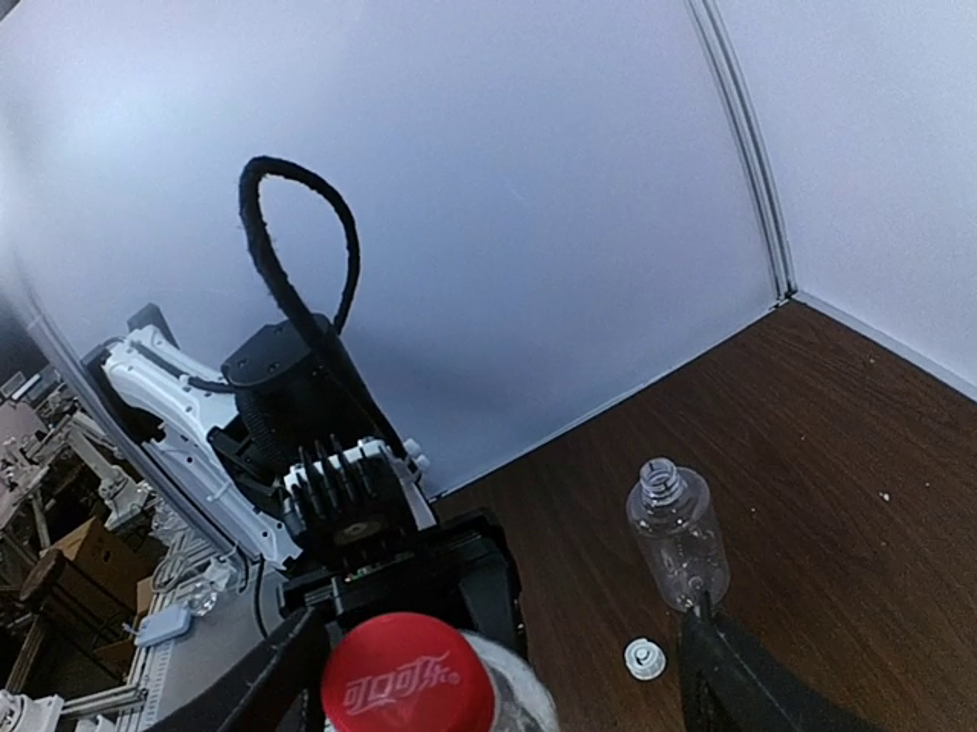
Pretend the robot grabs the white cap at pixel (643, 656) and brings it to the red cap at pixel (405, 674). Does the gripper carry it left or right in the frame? left
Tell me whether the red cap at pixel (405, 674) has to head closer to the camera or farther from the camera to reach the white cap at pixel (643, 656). farther
